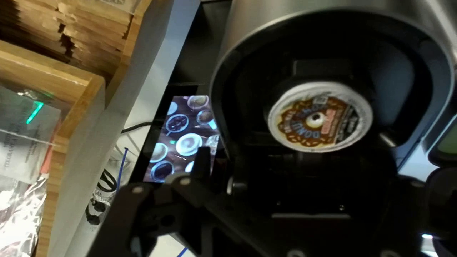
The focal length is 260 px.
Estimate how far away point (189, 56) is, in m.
0.299
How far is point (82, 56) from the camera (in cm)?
28.8
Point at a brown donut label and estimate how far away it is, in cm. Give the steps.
Position in the image: (296, 127)
Opposite edges: (281, 132), (356, 112)
Size in pixels = √((356 - 281)² + (132 - 112)²) = 78 px
True size ≈ 3.9 cm
Distance from the camera = focal length · true size / size in pixels = 260 · 3.9 / 78 = 13.0 cm
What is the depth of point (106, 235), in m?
0.084
